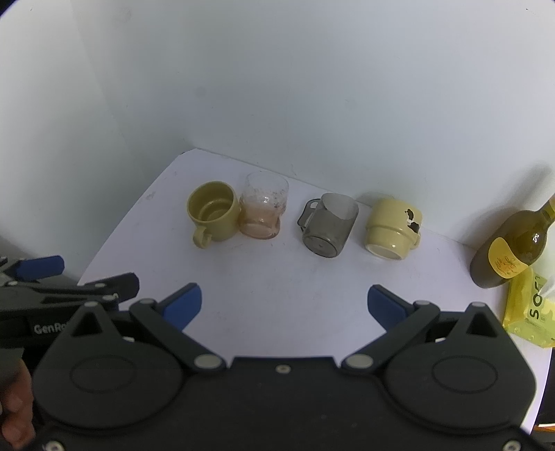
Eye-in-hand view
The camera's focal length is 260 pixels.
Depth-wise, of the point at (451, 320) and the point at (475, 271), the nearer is the point at (451, 320).
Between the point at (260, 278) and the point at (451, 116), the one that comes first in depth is the point at (451, 116).
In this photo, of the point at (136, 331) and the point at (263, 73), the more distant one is the point at (263, 73).
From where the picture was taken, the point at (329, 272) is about 407 millimeters away.
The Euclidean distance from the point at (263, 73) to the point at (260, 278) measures 328 millimeters.
